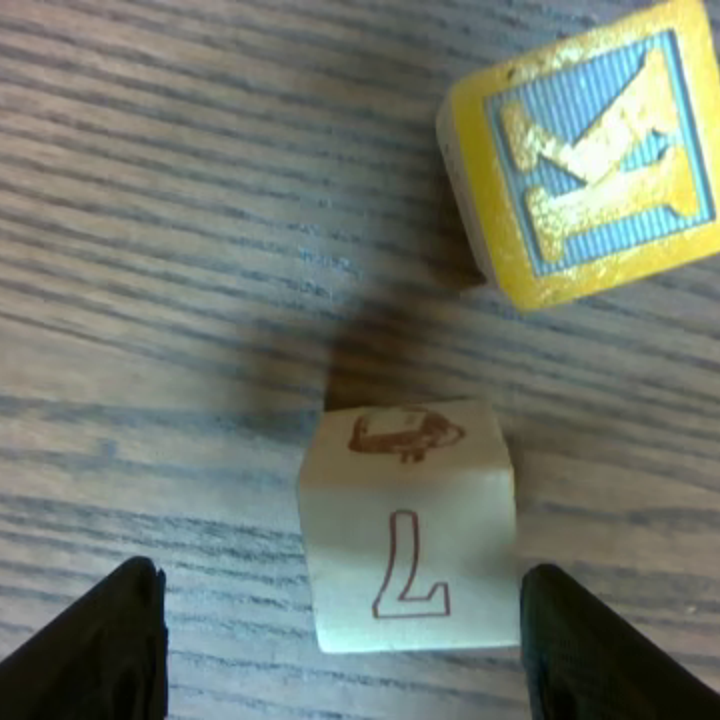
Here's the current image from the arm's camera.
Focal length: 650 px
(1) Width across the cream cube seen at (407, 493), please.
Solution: About 1.2 inches
